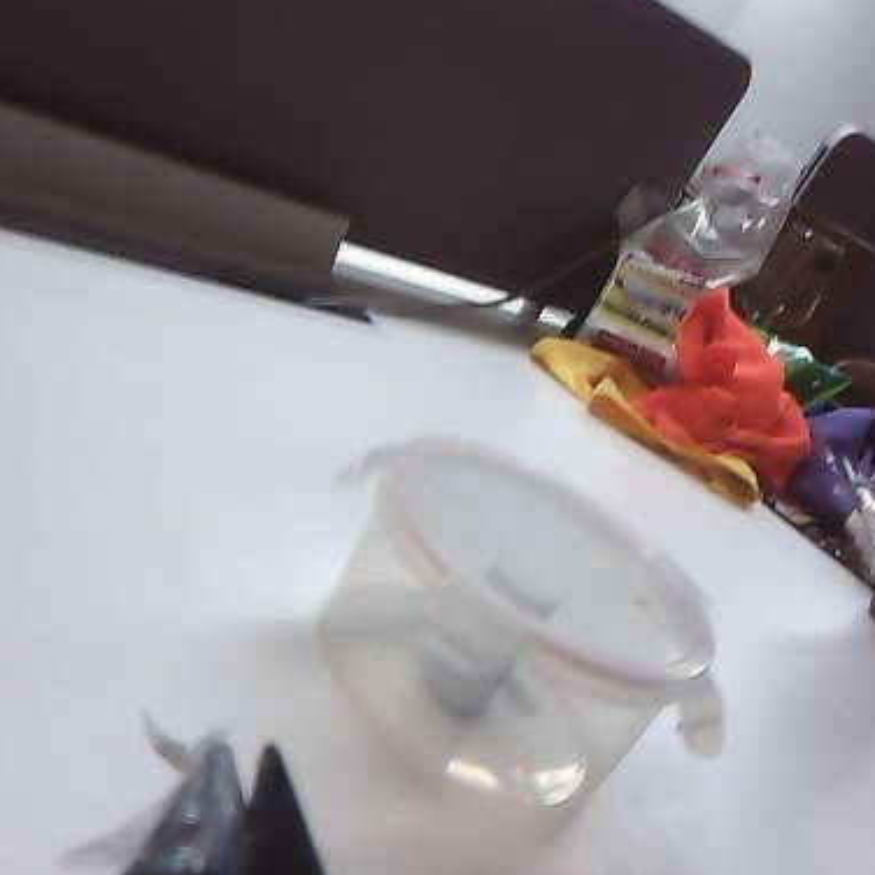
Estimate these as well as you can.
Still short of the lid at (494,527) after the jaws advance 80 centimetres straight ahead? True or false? False.
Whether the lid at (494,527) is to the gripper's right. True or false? True.
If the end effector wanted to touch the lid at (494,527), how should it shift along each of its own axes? Right by 7.5 centimetres, then down by 23.3 centimetres, then forward by 34.0 centimetres.
